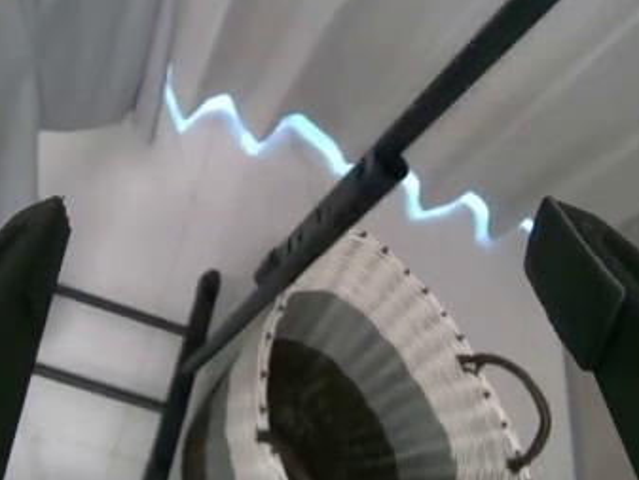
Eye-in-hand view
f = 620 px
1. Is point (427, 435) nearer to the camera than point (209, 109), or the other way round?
I'd say point (427, 435).
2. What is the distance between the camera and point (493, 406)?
Looks like 78.1 centimeters.
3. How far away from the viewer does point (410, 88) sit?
About 120.0 centimeters.
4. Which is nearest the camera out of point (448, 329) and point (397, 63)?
Point (448, 329) is the nearer one.
